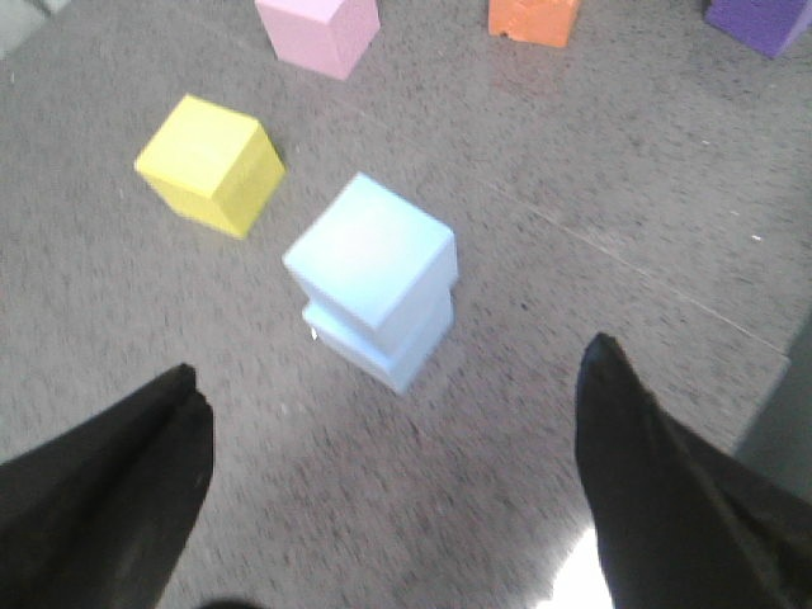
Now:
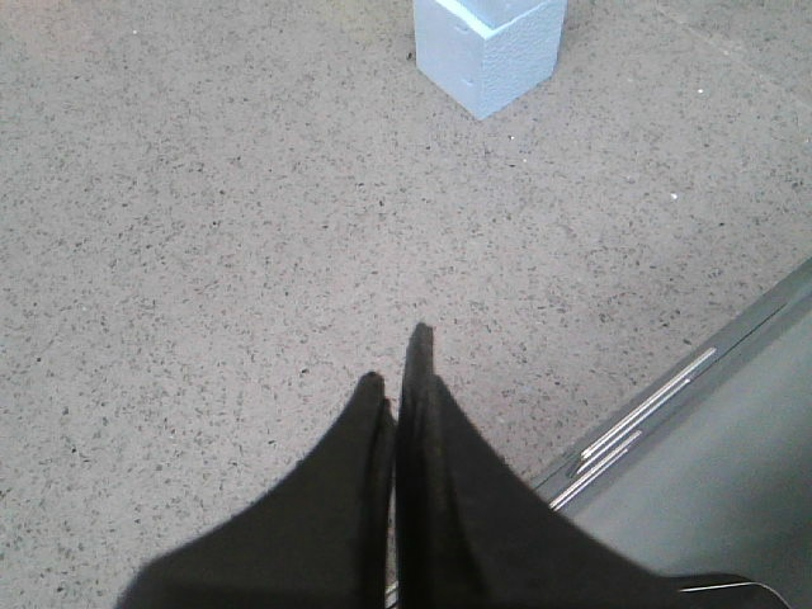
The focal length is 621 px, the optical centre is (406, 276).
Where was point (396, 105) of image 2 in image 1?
[317, 399]
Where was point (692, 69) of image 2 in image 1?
[578, 280]
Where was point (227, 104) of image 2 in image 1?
hidden
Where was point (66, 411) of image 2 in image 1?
out of view
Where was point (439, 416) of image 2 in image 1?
on the gripper
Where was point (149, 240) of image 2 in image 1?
out of view
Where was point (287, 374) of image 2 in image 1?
out of view
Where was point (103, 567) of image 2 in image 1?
out of view
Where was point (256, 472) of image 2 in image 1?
out of view
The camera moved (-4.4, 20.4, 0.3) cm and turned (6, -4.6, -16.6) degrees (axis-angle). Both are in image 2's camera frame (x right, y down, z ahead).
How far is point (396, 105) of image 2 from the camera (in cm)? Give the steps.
Same point in image 1: (317, 399)
Lens distortion: small
Without the rotation = (317, 399) rotated by (-6, 4.6, 16.6) degrees = (324, 442)
Shift in y = 442 - 105 = 337 px
Pixels from centre = 442 - 276 = 166 px
Depth = (focal length * move down - pixels from centre * move ahead) / shift = (621 * 20.4 - 166 * 0.3) / 337 = (12668.4 - 49.8) / 337 = 12618.6 / 337 = 37.4 cm
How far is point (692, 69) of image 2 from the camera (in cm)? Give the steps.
Same point in image 1: (578, 280)
Lens distortion: small
Without the rotation = (578, 280) rotated by (-6, 4.6, 16.6) degrees = (616, 404)
Shift in y = 404 - 69 = 335 px
Pixels from centre = 404 - 276 = 128 px
Depth = (focal length * move down - pixels from centre * move ahead) / shift = (621 * 20.4 - 128 * 0.3) / 335 = (12668.4 - 38.4) / 335 = 12630 / 335 = 37.7 cm
